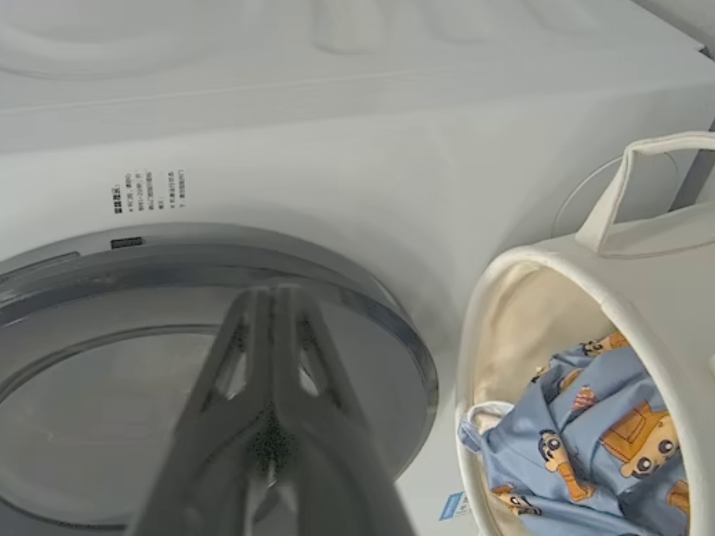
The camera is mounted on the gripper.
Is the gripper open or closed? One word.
Closed
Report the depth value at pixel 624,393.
0.451 meters.
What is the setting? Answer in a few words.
Beside a white washing machine
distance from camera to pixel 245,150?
0.418 meters.
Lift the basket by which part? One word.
Handle
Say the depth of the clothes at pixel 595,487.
0.462 meters.
